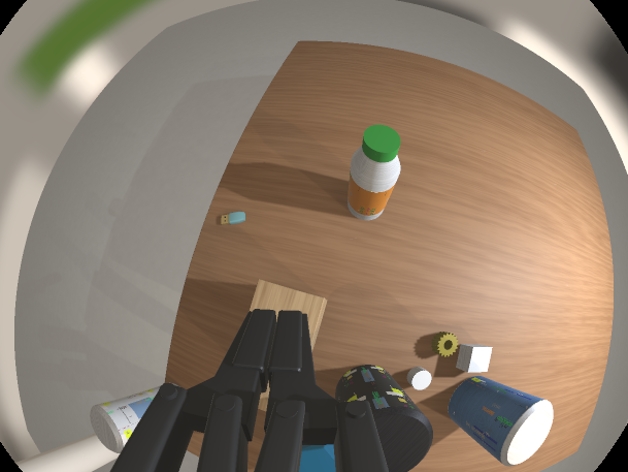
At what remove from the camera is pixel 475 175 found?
27.4 centimetres

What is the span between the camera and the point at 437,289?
0.235 m

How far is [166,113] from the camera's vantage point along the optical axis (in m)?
1.527

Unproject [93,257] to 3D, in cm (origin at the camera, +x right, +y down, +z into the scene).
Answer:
(-168.5, 16.0, 117.1)

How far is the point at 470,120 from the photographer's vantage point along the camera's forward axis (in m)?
0.307

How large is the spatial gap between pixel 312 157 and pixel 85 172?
2.779 m

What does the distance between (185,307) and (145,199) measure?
4.680 feet

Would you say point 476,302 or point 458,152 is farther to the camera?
point 458,152

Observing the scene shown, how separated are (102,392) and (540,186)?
234.1 centimetres

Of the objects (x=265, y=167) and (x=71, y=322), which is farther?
(x=71, y=322)

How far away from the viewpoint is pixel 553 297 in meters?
0.205

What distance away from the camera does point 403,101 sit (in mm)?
326

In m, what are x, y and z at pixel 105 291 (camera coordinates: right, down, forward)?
(-1.423, 0.378, 1.078)

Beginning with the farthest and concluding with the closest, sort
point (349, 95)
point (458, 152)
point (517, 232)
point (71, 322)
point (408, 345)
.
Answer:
point (71, 322) → point (349, 95) → point (458, 152) → point (517, 232) → point (408, 345)

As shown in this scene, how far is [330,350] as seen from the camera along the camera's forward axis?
0.227 meters

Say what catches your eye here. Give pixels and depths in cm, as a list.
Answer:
- gear (449, 345): 20.4 cm
- can (390, 416): 10.2 cm
- bottle (373, 171): 18.1 cm
- USB stick (233, 218): 27.5 cm
- cap (419, 378): 19.1 cm
- block (473, 357): 18.1 cm

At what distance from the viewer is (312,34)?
170.8 cm

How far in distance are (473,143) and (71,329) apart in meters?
2.547
